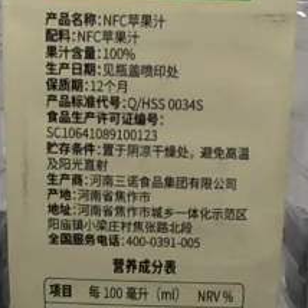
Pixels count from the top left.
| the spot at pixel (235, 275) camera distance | 97mm. |
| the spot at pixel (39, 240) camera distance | 99mm. |
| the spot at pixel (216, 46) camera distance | 93mm. |
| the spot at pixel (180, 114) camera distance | 95mm. |
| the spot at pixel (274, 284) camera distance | 98mm. |
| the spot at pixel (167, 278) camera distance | 97mm. |
